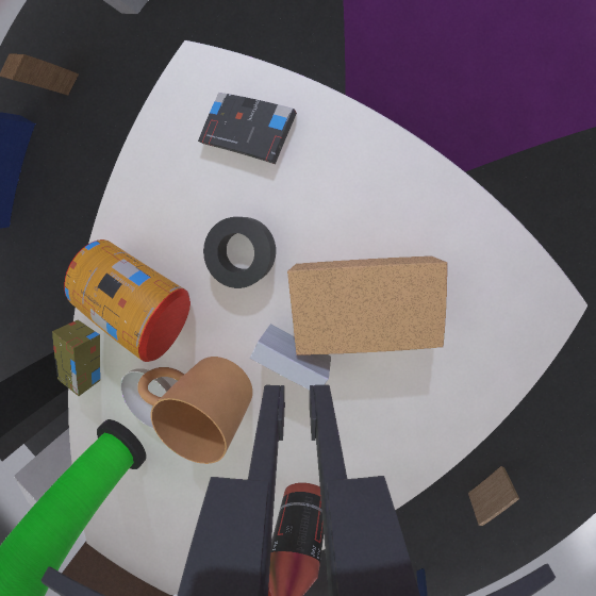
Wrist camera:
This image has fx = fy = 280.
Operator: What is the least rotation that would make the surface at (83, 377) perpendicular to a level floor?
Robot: 0°
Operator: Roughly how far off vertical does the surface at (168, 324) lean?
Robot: 0°
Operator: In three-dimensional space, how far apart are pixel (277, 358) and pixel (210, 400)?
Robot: 64 millimeters
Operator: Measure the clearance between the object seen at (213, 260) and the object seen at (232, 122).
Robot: 49 millimeters
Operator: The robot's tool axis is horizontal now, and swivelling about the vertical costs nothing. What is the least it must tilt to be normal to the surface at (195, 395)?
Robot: 0°
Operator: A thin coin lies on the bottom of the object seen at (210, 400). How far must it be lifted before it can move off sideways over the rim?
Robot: 71 millimeters
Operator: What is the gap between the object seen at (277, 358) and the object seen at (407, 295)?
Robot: 4 millimeters
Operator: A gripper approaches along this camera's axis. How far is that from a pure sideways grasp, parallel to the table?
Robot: 73°
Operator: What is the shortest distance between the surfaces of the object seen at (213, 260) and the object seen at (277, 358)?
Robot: 40 millimeters
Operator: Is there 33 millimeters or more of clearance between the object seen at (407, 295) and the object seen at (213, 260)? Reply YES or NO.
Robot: NO
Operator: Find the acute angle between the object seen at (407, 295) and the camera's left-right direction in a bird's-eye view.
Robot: 6°
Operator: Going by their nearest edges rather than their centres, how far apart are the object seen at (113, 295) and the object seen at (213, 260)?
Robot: 28 millimeters
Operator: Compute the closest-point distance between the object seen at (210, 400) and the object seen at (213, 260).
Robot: 79 millimeters
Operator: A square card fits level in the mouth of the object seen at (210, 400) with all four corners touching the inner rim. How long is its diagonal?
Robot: 70 millimeters
